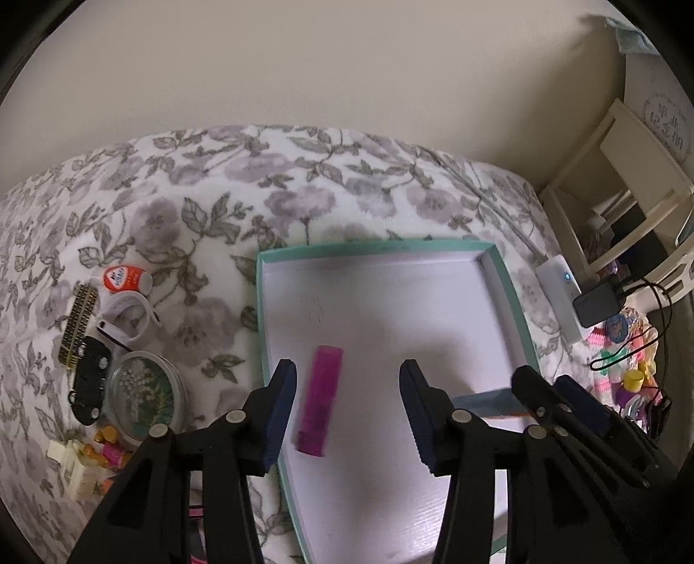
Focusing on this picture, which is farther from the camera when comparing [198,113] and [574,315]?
[198,113]

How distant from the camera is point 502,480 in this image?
173 millimetres

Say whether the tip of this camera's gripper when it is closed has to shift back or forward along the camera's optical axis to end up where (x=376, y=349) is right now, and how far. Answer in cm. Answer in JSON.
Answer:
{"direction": "forward", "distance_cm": 7.4}

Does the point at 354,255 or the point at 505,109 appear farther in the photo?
the point at 505,109

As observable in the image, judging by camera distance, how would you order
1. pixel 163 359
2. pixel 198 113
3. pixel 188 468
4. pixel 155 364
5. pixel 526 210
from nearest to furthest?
pixel 188 468 → pixel 155 364 → pixel 163 359 → pixel 198 113 → pixel 526 210

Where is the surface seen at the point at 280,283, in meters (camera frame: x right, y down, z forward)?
(-0.053, -0.012, 0.211)

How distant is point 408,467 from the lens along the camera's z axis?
0.559 feet

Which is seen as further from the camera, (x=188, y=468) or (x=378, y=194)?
(x=378, y=194)

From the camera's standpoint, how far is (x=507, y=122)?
30.3 centimetres

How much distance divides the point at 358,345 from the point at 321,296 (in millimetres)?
49

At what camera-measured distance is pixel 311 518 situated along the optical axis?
144 millimetres

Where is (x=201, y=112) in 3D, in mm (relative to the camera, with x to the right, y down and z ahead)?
(-206, -266, 271)

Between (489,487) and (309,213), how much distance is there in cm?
24.9

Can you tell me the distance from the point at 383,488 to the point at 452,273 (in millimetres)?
203

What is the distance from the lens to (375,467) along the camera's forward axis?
0.17m

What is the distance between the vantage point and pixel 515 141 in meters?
0.33

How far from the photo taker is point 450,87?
0.27 m

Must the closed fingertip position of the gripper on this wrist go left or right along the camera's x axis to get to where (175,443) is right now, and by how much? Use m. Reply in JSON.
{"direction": "left", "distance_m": 0.054}

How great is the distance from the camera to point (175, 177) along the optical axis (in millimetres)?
241

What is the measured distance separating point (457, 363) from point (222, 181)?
0.968ft

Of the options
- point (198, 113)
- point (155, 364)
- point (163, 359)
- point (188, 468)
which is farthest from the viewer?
point (198, 113)

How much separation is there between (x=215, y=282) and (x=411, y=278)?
0.17 meters

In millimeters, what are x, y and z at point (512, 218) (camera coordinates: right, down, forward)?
(239, -114, 317)

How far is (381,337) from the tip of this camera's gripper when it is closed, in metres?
0.08

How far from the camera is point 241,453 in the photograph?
6.5cm

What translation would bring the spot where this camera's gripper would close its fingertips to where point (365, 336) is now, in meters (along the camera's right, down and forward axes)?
(0.016, -0.005, 0.077)

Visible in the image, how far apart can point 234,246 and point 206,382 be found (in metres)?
0.12
